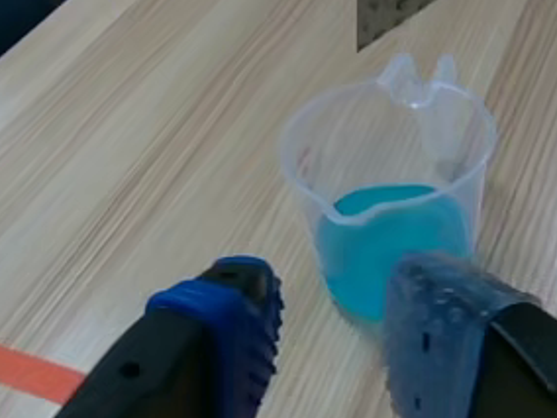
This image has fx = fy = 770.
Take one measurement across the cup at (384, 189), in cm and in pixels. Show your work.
Actual size ≈ 8.8 cm
Edges: (309, 229), (495, 131)
Apparent size = √((495 − 309)² + (229 − 131)²) = 210 px
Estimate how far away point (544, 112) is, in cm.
46.2
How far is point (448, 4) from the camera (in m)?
0.572
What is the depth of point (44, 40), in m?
0.646
